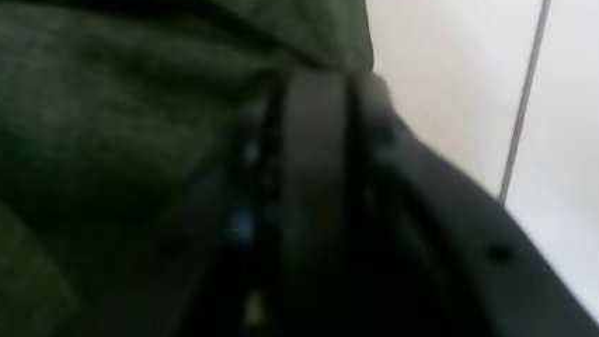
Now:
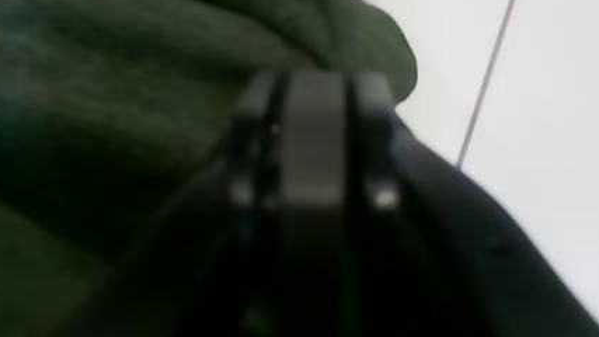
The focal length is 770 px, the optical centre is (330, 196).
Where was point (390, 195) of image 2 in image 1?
on the gripper
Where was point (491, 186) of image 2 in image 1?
out of view
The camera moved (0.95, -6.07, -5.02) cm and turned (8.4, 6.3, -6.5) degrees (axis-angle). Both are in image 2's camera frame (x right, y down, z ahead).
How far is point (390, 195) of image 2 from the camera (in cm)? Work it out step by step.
In image 1: it moves with the camera, so can't triangulate
Depth ~ 9.6 cm
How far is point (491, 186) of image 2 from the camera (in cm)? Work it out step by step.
In image 1: out of view, so can't triangulate
Depth ~ 22.7 cm
